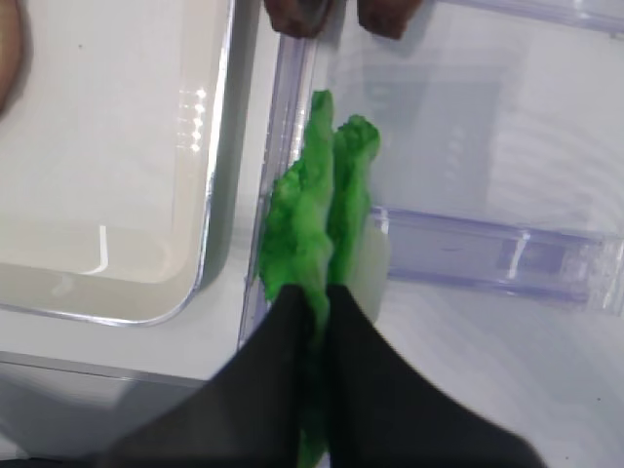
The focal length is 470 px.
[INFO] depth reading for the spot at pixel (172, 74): 8.3 inches.
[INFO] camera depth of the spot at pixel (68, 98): 8.3 inches.
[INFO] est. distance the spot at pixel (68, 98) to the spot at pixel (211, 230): 3.3 inches.
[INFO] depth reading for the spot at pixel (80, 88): 8.3 inches.
